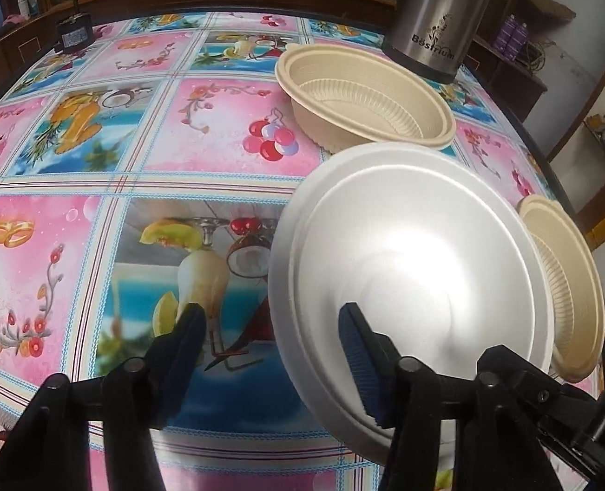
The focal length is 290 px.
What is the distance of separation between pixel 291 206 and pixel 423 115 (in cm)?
18.2

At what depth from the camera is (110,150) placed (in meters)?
0.17

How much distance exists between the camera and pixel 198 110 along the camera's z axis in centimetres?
20.3

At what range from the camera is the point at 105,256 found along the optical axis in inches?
5.24

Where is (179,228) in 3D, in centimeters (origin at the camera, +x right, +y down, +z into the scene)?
(-6.9, -0.9, 15.0)

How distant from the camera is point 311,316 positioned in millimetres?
104

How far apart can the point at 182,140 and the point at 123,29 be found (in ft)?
1.13

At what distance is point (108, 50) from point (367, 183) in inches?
15.20

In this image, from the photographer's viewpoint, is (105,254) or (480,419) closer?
(480,419)

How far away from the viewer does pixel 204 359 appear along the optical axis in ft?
0.40

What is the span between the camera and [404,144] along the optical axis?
0.14 metres

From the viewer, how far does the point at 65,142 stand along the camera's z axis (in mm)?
166

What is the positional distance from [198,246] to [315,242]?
7.0cm

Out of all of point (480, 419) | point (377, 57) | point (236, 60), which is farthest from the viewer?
point (236, 60)

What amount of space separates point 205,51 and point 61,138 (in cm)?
19.0

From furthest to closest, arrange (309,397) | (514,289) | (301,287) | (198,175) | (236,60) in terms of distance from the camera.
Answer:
(236,60) → (198,175) → (514,289) → (301,287) → (309,397)

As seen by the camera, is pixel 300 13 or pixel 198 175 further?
pixel 300 13

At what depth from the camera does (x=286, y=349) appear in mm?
82

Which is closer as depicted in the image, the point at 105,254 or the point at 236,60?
the point at 105,254

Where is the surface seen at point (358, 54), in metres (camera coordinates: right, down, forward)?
(0.057, -0.176, 0.221)

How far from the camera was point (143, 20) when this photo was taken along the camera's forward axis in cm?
30.6

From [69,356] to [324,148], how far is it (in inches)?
8.36

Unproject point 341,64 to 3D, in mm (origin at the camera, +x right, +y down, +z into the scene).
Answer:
(40, -165, 224)
